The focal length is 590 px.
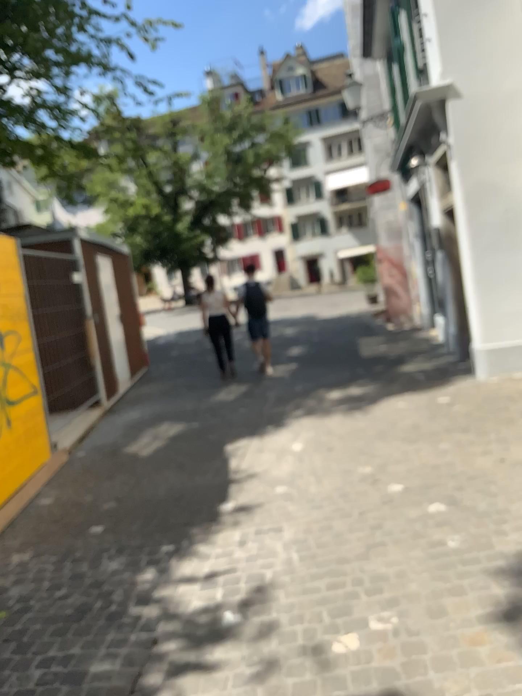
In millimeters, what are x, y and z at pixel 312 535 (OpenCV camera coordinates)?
(279, 1047, 3240)

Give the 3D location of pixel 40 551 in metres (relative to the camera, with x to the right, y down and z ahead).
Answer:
(-1.36, 1.27, 3.62)

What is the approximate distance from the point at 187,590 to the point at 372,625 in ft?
3.35

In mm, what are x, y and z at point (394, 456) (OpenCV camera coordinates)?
(944, 791, 4191)

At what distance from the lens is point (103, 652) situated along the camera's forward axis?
2.54 meters

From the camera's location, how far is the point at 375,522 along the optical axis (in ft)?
10.5

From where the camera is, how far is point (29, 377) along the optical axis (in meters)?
4.99

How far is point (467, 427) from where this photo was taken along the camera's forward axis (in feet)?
14.7

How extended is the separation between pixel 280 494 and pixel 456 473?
1.16 metres

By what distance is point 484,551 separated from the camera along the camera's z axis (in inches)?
105

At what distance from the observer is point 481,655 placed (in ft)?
6.61

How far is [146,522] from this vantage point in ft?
12.8

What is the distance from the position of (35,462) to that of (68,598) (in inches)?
84.8

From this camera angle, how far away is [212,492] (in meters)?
4.30

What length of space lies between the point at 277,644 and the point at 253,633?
0.49 ft

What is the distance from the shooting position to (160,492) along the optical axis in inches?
175
